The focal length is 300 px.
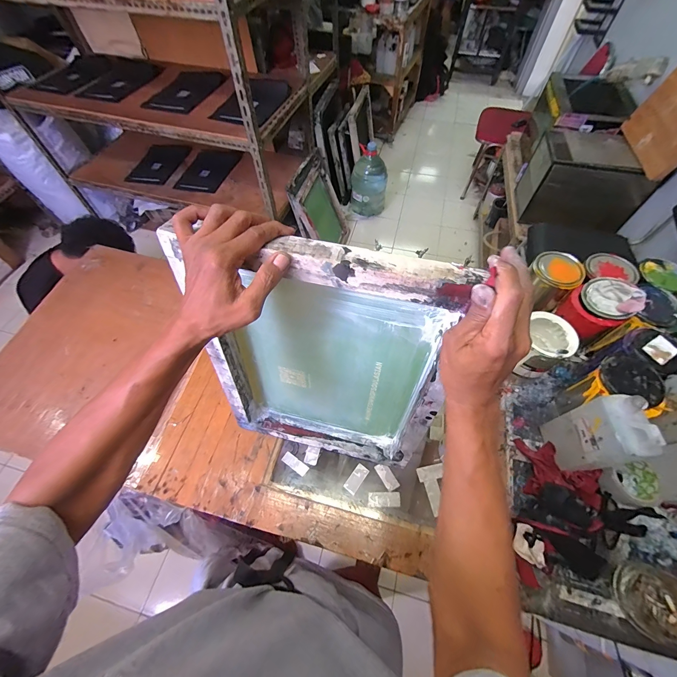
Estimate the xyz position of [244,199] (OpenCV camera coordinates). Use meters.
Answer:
(-0.485, -0.718, 1.569)

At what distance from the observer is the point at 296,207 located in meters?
1.576

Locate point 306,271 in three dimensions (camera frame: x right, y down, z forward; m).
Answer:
(-0.033, -0.070, 0.318)

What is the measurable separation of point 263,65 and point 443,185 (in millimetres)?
1360

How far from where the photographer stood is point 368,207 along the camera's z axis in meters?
2.036

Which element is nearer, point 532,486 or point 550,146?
point 532,486

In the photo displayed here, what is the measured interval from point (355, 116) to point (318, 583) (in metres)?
2.113

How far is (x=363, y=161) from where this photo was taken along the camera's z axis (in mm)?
1836

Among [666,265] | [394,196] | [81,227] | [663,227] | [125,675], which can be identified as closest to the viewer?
[125,675]

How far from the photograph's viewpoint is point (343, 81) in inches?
71.52

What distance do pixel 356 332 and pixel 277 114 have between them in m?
1.327

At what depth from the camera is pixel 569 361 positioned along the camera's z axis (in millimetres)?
729

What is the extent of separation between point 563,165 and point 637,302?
2.472ft

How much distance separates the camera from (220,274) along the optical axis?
285mm

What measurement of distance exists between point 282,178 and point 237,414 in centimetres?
144.0

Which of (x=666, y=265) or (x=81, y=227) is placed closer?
(x=666, y=265)

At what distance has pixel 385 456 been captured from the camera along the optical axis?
0.603m

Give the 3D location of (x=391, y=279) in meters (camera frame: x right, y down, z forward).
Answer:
(0.052, -0.058, 0.300)

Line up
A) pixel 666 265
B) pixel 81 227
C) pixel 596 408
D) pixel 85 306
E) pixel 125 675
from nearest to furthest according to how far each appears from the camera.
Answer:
pixel 125 675 → pixel 596 408 → pixel 666 265 → pixel 85 306 → pixel 81 227

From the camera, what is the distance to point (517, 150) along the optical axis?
1.578 meters

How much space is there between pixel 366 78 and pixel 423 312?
7.200 feet

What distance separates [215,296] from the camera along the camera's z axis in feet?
0.946

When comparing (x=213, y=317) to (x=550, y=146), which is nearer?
(x=213, y=317)
